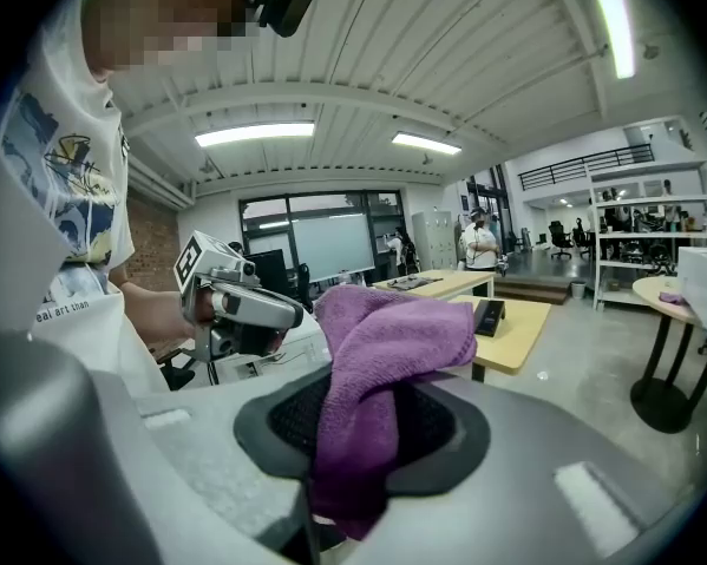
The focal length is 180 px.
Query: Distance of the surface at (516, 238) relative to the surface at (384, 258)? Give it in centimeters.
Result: 601.4cm or so.
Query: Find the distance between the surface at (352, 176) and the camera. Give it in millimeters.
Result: 3175mm from the camera.
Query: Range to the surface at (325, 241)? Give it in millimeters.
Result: It's about 3525mm away.
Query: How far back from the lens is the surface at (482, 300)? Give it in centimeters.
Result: I'd say 72.4cm.
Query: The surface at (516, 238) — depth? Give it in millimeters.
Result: The camera is 5391mm from the surface at (516, 238).
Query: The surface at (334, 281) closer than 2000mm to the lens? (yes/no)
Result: no
